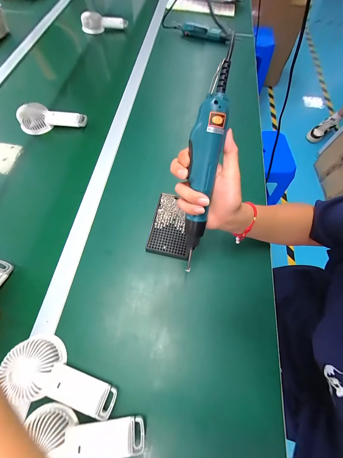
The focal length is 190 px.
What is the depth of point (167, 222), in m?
0.421
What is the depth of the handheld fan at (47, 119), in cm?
57.0
